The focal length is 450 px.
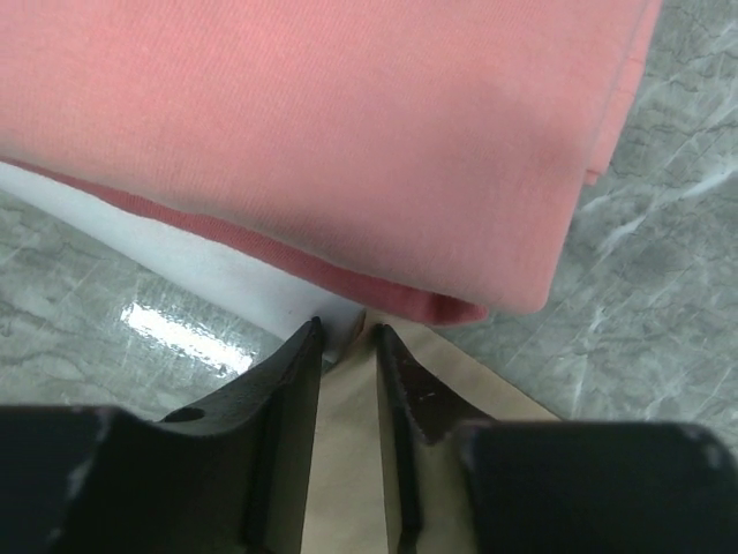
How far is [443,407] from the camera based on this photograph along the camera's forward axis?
3.20 inches

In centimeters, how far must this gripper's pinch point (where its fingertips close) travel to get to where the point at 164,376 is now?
7.2

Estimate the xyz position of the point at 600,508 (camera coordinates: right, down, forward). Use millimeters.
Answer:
(16, 15, 30)

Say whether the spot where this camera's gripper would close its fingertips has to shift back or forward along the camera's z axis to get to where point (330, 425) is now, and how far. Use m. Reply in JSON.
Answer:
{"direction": "forward", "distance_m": 0.024}

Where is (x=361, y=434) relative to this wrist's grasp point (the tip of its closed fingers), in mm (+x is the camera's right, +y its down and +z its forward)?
(4, 42, 26)

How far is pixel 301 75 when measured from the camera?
7.1 centimetres

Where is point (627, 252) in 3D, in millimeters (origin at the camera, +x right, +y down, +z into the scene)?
(100, -11, 171)

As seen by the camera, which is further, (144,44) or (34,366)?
(34,366)

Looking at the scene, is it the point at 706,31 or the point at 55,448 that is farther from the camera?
the point at 706,31

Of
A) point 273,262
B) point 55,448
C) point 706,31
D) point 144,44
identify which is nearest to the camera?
point 55,448

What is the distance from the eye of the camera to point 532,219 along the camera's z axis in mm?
83

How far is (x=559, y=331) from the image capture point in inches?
6.87

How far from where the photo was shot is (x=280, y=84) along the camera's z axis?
0.071 m

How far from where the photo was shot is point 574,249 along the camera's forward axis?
16.9cm

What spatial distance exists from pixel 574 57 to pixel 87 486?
92 millimetres

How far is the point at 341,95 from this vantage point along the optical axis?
0.073 m

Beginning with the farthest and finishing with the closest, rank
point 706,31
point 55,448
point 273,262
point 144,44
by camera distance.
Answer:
1. point 706,31
2. point 273,262
3. point 144,44
4. point 55,448

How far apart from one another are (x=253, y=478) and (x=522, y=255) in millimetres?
60

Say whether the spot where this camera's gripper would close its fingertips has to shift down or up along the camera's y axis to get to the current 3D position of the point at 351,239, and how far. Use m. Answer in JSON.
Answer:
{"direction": "up", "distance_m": 0.025}

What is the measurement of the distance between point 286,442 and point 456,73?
0.077 meters

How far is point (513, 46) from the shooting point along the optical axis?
7.8 centimetres

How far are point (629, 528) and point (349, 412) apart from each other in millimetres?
150

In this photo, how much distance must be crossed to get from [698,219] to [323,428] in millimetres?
165

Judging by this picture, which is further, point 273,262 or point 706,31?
point 706,31

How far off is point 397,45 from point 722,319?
182 mm

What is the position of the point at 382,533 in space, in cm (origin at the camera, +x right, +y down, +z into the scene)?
(0.6, 10.4, 18.3)

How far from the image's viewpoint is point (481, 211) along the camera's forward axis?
8.0 cm
